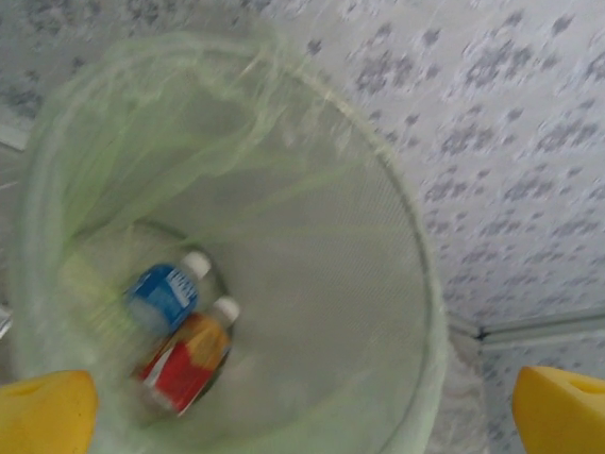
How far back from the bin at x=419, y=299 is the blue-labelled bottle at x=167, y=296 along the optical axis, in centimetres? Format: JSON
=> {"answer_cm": 11.1}
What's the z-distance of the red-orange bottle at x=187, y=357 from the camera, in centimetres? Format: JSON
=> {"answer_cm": 39.8}
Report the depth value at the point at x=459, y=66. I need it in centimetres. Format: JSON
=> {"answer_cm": 33.0}
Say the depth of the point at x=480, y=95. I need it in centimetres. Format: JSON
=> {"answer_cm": 35.3}
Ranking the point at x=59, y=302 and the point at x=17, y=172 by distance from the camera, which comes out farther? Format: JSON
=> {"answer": "point at x=17, y=172"}
